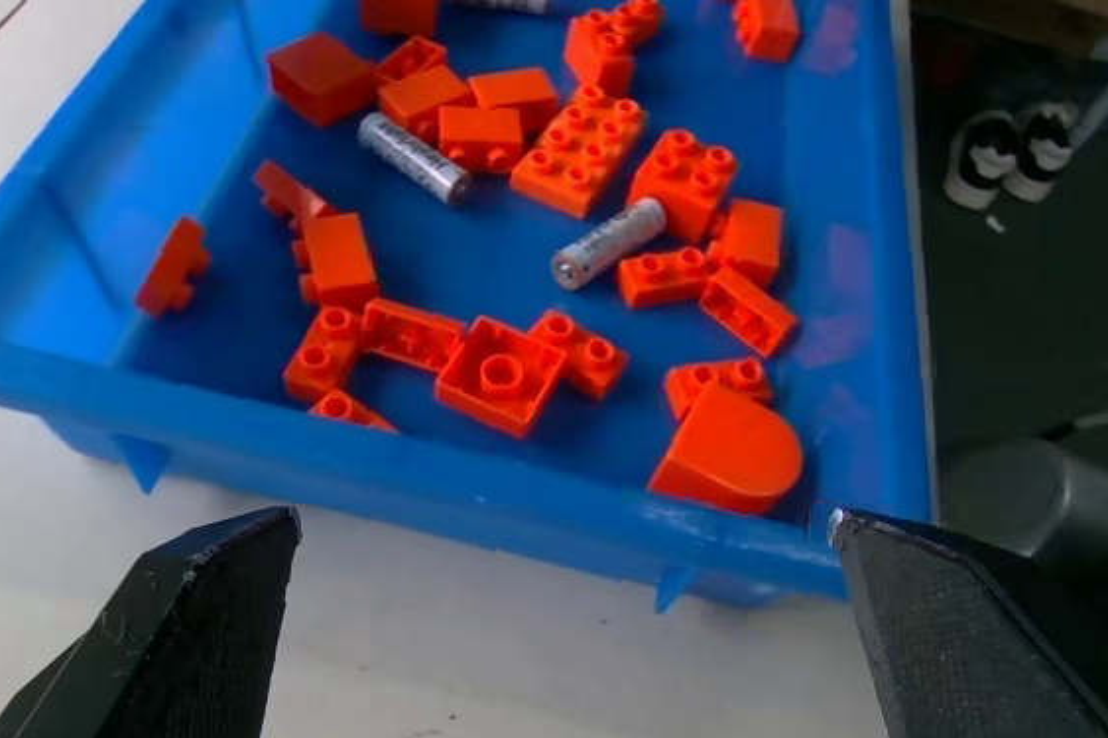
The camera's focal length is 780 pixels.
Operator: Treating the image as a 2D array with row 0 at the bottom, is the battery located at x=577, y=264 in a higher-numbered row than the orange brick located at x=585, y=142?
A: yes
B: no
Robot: B: no
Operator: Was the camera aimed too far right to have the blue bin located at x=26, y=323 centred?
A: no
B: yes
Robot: B: yes
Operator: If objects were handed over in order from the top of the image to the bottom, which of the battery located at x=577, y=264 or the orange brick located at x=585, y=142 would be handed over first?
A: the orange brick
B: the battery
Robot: A: the orange brick
